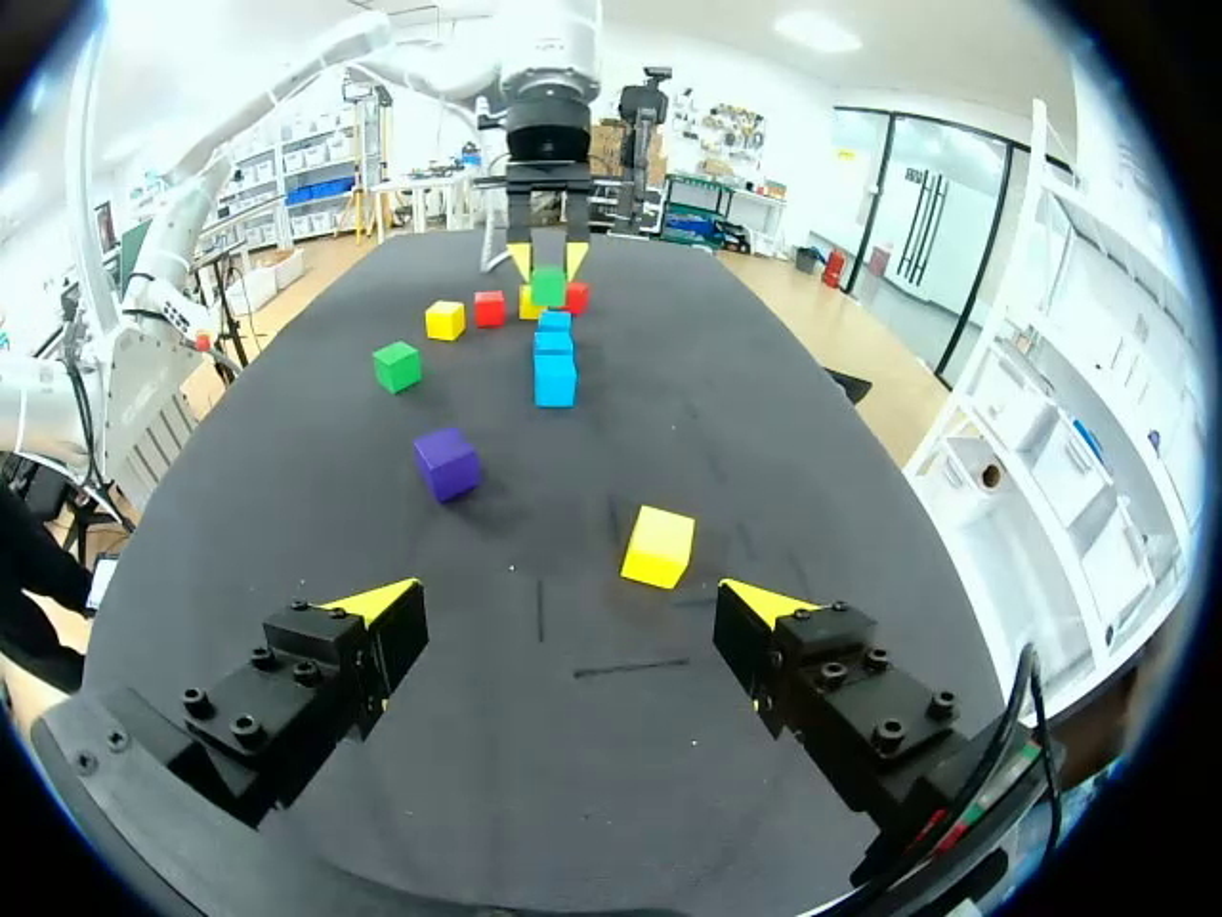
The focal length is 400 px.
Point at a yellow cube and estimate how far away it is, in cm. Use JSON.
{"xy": [659, 545], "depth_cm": 19.4}
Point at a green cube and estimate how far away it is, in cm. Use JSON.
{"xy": [396, 363], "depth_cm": 29.7}
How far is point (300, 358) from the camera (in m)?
0.344
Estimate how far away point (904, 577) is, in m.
0.216
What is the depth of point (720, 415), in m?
0.334
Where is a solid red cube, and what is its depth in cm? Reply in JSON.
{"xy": [489, 304], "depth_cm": 39.6}
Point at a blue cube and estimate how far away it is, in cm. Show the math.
Location: (554, 367)
Endpoints: (556, 356), (556, 405)
Size in pixels = 405 - 356 = 49 px
True size ≈ 3.9 cm
Distance = focal length · true size / size in pixels = 400 · 3.9 / 49 = 31.8 cm
